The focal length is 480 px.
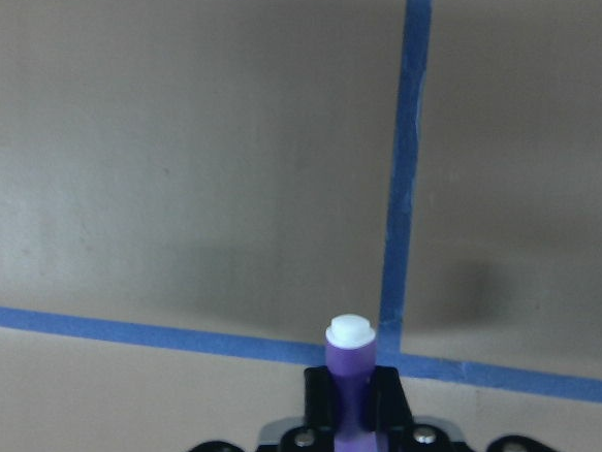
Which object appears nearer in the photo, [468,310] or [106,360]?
[468,310]

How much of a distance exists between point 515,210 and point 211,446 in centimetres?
14.5

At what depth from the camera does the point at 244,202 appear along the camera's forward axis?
0.677ft

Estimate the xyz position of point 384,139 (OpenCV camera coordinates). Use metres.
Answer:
(0.034, -0.035, 0.194)

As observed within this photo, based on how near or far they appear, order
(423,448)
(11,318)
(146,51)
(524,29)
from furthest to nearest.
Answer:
(11,318), (146,51), (524,29), (423,448)

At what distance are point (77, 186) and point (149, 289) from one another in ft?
0.185

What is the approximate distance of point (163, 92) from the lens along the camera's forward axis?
0.207 metres

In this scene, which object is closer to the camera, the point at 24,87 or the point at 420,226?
the point at 420,226

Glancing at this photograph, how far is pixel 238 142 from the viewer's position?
0.669ft

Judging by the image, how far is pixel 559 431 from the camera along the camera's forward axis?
0.641 ft

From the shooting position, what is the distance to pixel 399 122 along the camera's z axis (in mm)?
192

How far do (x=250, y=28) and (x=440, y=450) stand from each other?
0.169 m

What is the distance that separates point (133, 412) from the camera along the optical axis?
22.5cm

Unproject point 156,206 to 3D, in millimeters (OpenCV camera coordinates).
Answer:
(-64, -8, 213)

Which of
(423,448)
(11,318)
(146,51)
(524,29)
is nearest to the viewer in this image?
(423,448)

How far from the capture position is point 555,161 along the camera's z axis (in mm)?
185

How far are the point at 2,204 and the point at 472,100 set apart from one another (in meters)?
0.213

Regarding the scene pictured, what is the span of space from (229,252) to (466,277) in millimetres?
101

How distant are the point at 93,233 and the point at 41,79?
72 mm

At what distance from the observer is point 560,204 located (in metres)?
0.186

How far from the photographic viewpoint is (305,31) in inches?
7.66

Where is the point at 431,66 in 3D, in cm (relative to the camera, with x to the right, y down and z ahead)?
(5.2, -6.3, 18.7)
